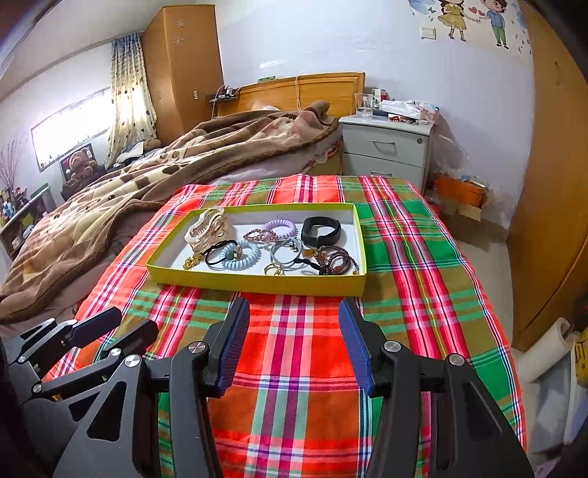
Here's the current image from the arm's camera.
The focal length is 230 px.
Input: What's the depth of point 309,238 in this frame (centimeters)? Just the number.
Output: 29.6
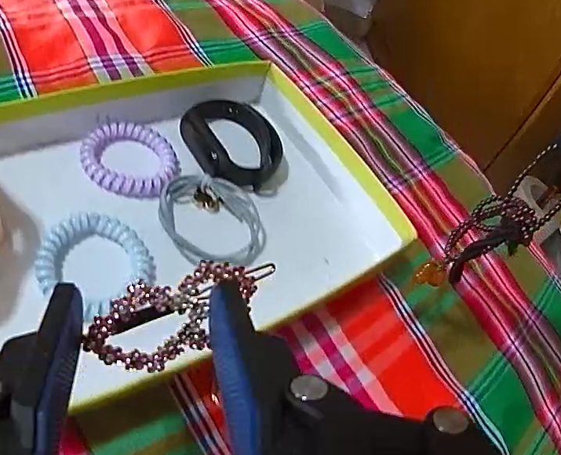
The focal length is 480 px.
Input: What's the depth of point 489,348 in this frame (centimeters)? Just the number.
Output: 28.5
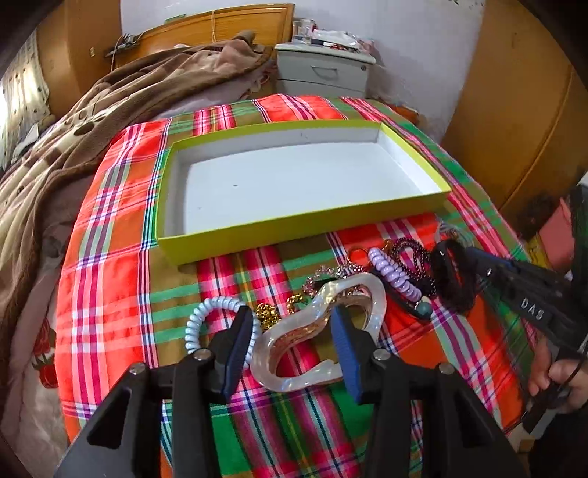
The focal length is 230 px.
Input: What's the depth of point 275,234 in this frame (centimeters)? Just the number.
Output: 16.9
